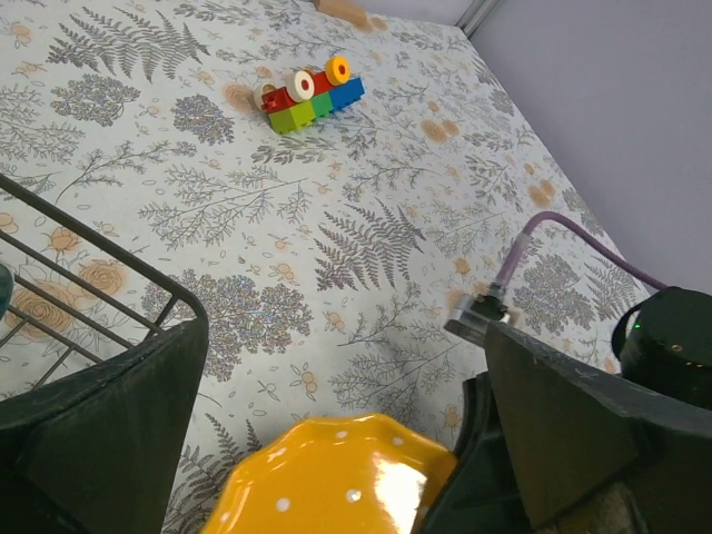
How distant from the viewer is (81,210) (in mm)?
348

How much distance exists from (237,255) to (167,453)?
0.937 ft

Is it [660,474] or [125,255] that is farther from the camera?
[125,255]

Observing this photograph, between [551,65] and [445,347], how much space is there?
56.1 centimetres

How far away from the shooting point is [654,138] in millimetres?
684

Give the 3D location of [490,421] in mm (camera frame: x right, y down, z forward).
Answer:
(85, 98, 302)

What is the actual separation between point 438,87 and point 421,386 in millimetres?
470

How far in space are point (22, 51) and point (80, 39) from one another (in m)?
0.053

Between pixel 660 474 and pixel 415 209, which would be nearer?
pixel 660 474

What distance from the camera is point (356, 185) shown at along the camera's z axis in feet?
1.666

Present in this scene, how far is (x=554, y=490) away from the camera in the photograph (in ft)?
0.324

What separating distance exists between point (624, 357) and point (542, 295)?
11.25 inches

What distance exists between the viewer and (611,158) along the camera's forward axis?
0.733m

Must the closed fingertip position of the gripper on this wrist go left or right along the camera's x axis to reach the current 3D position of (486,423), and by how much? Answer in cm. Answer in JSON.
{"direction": "right", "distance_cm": 8.7}

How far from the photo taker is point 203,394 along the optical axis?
324mm

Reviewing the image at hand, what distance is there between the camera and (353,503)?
0.301 m

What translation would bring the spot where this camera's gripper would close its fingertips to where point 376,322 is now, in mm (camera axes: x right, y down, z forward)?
(22, 29, 279)

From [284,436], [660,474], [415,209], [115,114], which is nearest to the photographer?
[660,474]

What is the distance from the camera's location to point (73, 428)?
0.079 metres

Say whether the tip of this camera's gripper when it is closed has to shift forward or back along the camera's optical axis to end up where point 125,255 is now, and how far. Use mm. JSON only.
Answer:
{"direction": "forward", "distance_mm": 76}

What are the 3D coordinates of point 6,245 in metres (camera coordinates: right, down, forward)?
(-0.232, -0.014, 0.311)

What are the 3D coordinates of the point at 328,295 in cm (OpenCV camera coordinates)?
(-2.4, 2.5, 41.7)

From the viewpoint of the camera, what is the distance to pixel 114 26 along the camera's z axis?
0.455m

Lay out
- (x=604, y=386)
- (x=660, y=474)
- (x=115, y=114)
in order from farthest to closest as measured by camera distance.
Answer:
(x=115, y=114) > (x=604, y=386) > (x=660, y=474)

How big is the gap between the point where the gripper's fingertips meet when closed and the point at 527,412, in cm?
5.9

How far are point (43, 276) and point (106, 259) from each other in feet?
0.132
